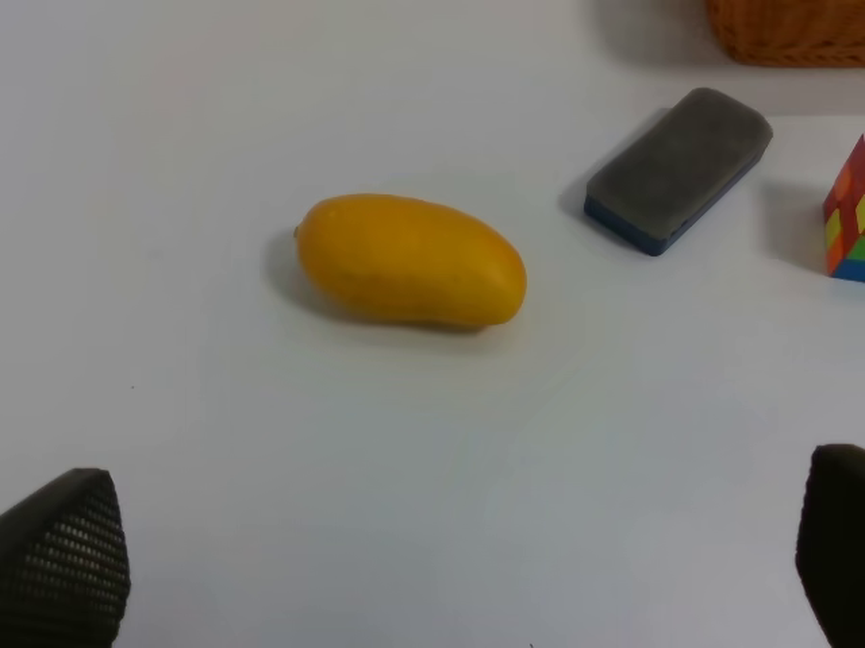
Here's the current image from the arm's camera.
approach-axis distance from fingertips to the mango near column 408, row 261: 0.20m
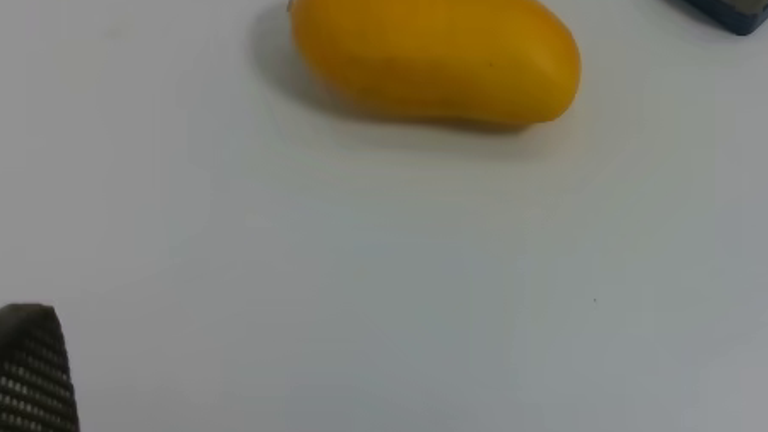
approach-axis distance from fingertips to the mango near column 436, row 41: 0.22m
